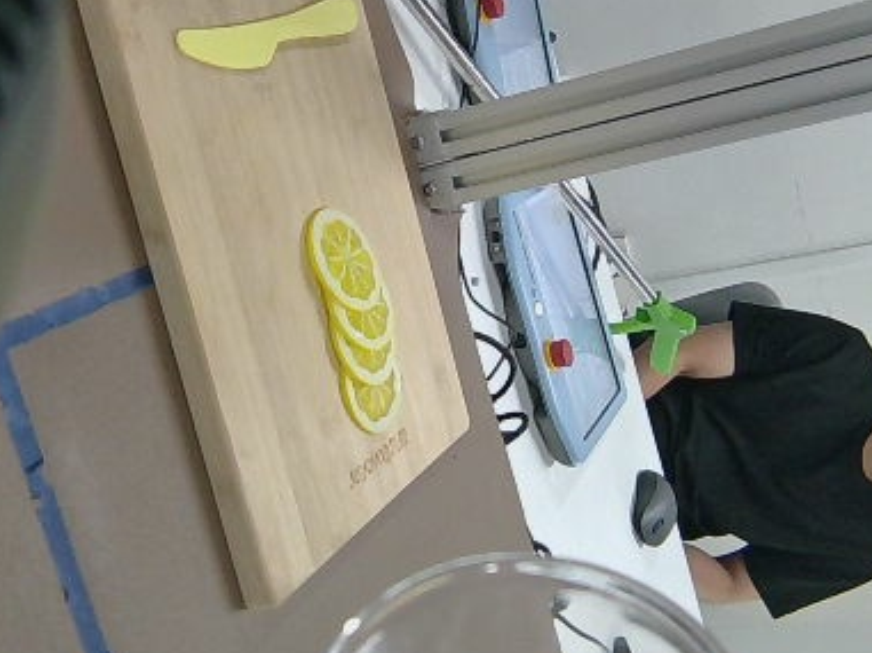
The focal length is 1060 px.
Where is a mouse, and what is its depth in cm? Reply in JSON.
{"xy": [655, 505], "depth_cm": 132.3}
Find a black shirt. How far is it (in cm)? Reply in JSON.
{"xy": [760, 443], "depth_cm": 175.9}
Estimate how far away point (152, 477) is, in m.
0.445
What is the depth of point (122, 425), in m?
0.436
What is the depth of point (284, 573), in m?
0.485
